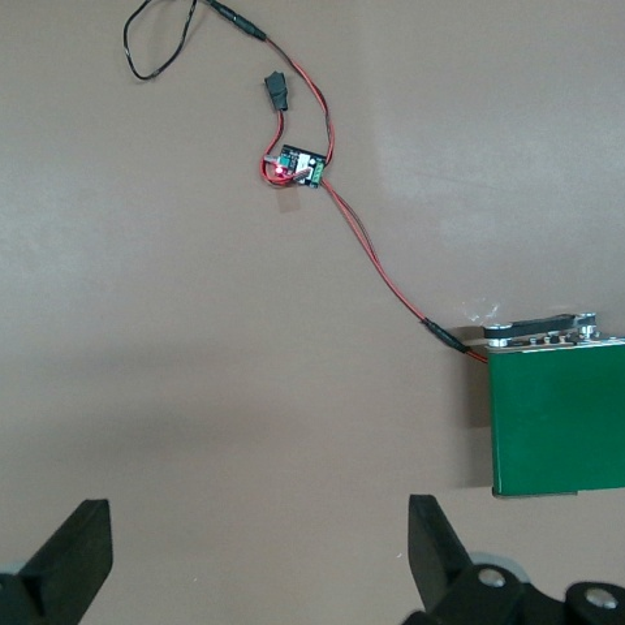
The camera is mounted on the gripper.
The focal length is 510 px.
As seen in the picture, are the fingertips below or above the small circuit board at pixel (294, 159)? below
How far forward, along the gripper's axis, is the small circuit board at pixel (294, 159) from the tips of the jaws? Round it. 40 centimetres
